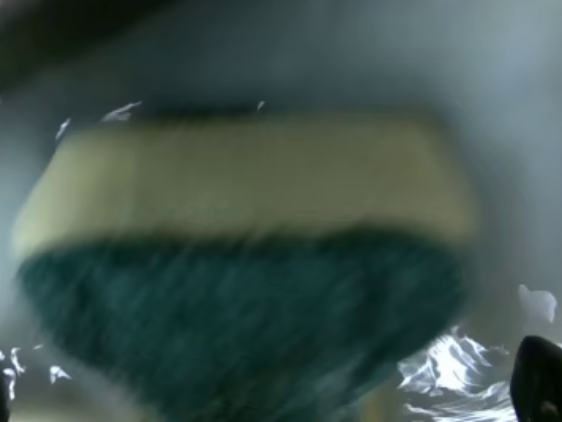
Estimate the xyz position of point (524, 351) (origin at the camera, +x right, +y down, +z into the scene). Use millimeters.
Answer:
(44, 25, 96)

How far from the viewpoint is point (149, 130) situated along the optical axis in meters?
0.074

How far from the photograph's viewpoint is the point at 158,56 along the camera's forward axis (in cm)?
7.0

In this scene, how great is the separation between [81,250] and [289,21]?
41 mm

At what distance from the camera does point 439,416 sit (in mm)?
111

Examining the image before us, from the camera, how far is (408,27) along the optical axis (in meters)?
0.072

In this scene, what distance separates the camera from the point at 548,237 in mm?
93

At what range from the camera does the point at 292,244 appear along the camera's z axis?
0.205 feet

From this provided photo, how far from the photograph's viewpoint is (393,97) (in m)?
0.076

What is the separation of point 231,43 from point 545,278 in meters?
0.072

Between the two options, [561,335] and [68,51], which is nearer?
[68,51]

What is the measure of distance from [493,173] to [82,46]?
6.7 centimetres

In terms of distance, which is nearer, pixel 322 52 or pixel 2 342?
pixel 322 52

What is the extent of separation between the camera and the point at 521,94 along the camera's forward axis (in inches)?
3.11

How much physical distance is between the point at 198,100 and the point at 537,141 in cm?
5.4

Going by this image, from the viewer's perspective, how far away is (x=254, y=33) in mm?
70

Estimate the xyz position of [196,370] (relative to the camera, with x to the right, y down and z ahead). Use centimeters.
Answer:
(-1.2, 2.2, 7.1)

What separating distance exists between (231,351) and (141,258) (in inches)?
0.70

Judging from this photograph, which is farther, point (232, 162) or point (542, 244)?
point (542, 244)

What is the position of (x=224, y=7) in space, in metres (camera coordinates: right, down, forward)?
(-0.008, -0.027, 0.067)

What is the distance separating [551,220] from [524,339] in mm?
22
